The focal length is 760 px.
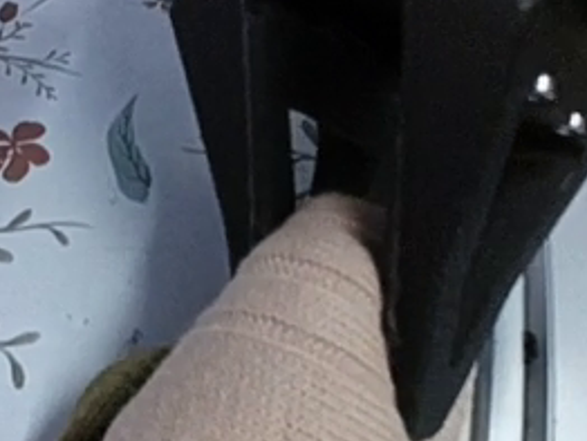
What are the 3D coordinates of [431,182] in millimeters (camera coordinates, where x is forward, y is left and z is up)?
(113, -21, 6)

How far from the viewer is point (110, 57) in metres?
0.20

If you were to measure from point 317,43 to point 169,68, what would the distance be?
7.0 centimetres

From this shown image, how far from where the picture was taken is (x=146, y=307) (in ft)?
0.53

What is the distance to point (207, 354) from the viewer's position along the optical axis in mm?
112

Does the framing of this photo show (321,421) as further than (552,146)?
No

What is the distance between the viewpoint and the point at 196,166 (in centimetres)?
18.5

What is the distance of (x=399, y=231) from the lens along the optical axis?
4.57 inches

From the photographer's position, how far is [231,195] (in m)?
0.14

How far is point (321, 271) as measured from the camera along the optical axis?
0.388 ft

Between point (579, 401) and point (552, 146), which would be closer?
point (552, 146)

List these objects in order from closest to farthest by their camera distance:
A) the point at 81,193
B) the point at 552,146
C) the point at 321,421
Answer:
the point at 321,421
the point at 552,146
the point at 81,193

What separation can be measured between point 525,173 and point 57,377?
10.0 centimetres

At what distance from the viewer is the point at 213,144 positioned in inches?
5.38

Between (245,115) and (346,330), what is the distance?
0.139 ft

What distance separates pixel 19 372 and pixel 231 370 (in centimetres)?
5.9

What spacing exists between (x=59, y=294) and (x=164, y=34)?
85 millimetres

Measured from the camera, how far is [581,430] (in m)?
0.18

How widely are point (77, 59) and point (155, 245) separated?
0.06 m

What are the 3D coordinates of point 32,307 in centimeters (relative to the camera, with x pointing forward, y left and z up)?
(15.2, 5.4, -1.8)

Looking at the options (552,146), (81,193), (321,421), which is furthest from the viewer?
(81,193)

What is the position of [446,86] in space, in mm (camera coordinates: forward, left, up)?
(109, -22, 19)
